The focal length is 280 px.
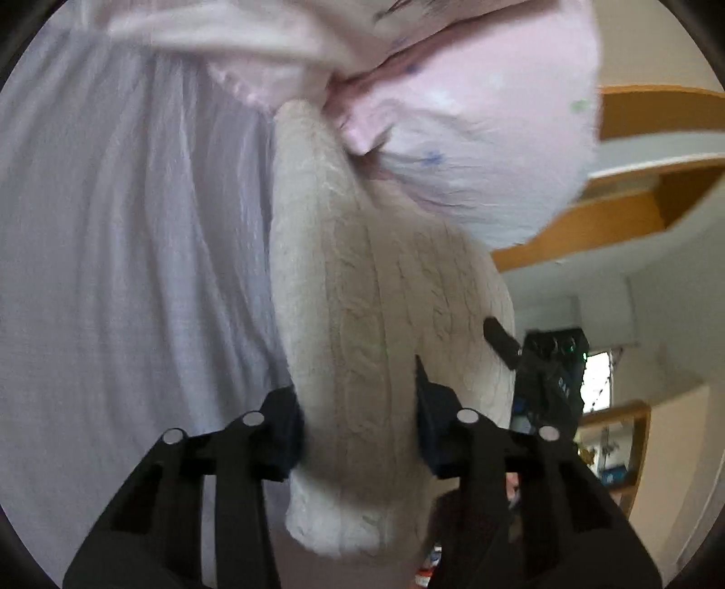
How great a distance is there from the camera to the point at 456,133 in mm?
232

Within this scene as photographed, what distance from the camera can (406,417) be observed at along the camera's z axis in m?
0.095

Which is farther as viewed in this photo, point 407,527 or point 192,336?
point 192,336

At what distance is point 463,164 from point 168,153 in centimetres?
28.1

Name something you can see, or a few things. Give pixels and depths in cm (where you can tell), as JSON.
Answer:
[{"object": "bright window", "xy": [597, 380]}, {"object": "cream cable-knit sweater", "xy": [363, 327]}, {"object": "pink floral pillows", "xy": [476, 137], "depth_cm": 23.4}, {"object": "wooden shelf", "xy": [612, 218]}, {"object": "pale lilac bedsheet", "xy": [113, 272]}]

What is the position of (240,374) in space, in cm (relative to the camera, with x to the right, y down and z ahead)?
(-6.3, 3.7, 13.4)

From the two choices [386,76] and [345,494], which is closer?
[345,494]

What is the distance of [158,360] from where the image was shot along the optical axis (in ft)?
0.323

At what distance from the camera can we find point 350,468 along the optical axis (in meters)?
0.087

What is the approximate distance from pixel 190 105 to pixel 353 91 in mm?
146

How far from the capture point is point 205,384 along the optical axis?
116 mm

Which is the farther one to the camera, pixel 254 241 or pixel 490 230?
pixel 490 230

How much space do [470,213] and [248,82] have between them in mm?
331

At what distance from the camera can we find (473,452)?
6.5cm

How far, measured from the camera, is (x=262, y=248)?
162 mm

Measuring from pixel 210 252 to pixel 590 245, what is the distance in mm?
1940

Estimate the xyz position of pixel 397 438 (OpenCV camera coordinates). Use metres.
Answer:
(0.013, 0.048, 0.092)

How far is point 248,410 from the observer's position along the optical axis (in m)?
0.134
